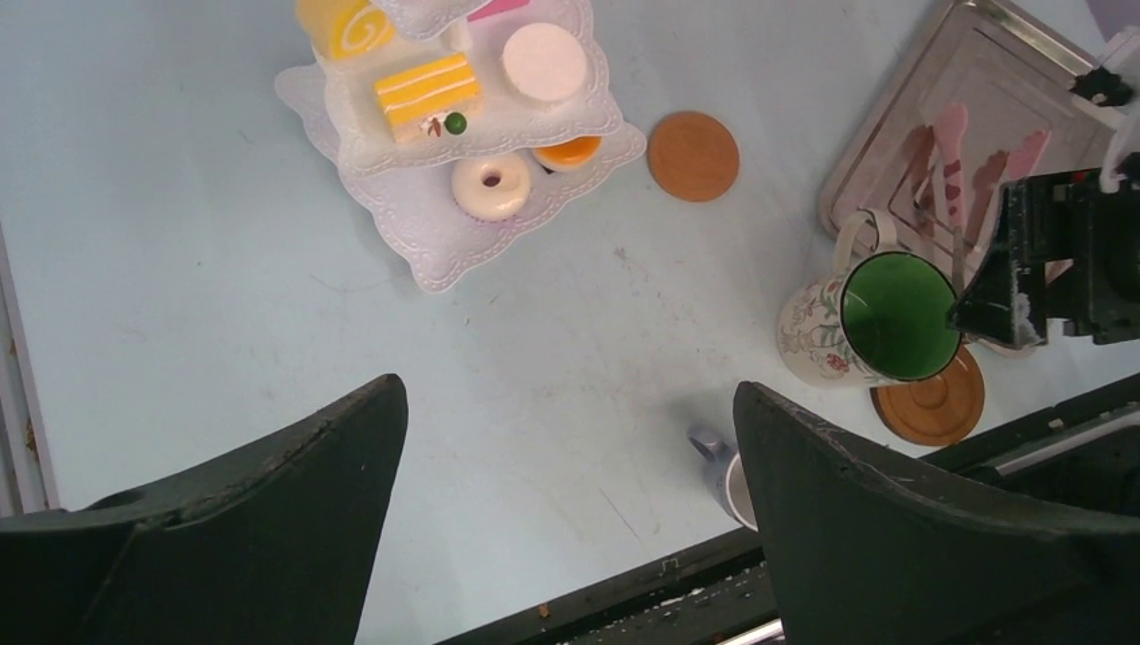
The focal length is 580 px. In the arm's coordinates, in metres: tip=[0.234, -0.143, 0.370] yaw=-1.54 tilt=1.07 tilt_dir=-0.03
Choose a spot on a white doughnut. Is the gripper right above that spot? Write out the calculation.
White doughnut: pixel (491, 186)
Spot straight below the gripper: (528, 420)
Gap right in the picture ≈ -0.036 m
Gap up in the picture ≈ 0.204 m
Picture right, in the arm's axes = (cos(yaw), sin(yaw)) = (cos(-1.54), sin(-1.54)) = (0.031, -1.000)
Picture up, in the arm's axes = (-sin(yaw), cos(yaw)) = (1.000, 0.031)
Move = gap right × picture right + gap up × picture up = -0.036 × (0.031, -1.000) + 0.204 × (1.000, 0.031) = (0.203, 0.042) m
Target = tip + move = (0.234, -0.143) + (0.203, 0.042) = (0.437, -0.101) m
Distance to move = √(0.203² + 0.042²) = 0.207 m
Lined up (within 0.02 m)? 0.207 ≥ 0.02, so no
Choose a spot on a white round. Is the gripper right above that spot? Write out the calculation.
White round: pixel (545, 61)
Spot straight below the gripper: (528, 420)
Gap right in the picture ≈ 0.004 m
Gap up in the picture ≈ 0.236 m
Picture right, in the arm's axes = (cos(yaw), sin(yaw)) = (cos(-1.54), sin(-1.54)) = (0.031, -1.000)
Picture up, in the arm's axes = (-sin(yaw), cos(yaw)) = (1.000, 0.031)
Move = gap right × picture right + gap up × picture up = 0.004 × (0.031, -1.000) + 0.236 × (1.000, 0.031) = (0.236, 0.003) m
Target = tip + move = (0.234, -0.143) + (0.236, 0.003) = (0.470, -0.140) m
Distance to move = √(0.236² + 0.003²) = 0.236 m
Lined up (within 0.02 m)? 0.236 ≥ 0.02, so no
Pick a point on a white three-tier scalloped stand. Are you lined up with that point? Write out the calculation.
White three-tier scalloped stand: pixel (430, 255)
Spot straight below the gripper: (528, 420)
Gap right in the picture ≈ -0.086 m
Gap up in the picture ≈ 0.140 m
Picture right, in the arm's axes = (cos(yaw), sin(yaw)) = (cos(-1.54), sin(-1.54)) = (0.031, -1.000)
Picture up, in the arm's axes = (-sin(yaw), cos(yaw)) = (1.000, 0.031)
Move = gap right × picture right + gap up × picture up = -0.086 × (0.031, -1.000) + 0.140 × (1.000, 0.031) = (0.137, 0.090) m
Target = tip + move = (0.234, -0.143) + (0.137, 0.090) = (0.371, -0.053) m
Distance to move = √(0.137² + 0.090²) = 0.164 m
Lined up (within 0.02 m)? 0.164 ≥ 0.02, so no
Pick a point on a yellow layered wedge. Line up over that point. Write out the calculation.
Yellow layered wedge: pixel (425, 92)
Spot straight below the gripper: (528, 420)
Gap right in the picture ≈ -0.073 m
Gap up in the picture ≈ 0.206 m
Picture right, in the arm's axes = (cos(yaw), sin(yaw)) = (cos(-1.54), sin(-1.54)) = (0.031, -1.000)
Picture up, in the arm's axes = (-sin(yaw), cos(yaw)) = (1.000, 0.031)
Move = gap right × picture right + gap up × picture up = -0.073 × (0.031, -1.000) + 0.206 × (1.000, 0.031) = (0.204, 0.079) m
Target = tip + move = (0.234, -0.143) + (0.204, 0.079) = (0.438, -0.064) m
Distance to move = √(0.204² + 0.079²) = 0.219 m
Lined up before the move (within 0.02 m)? 0.219 ≥ 0.02, so no
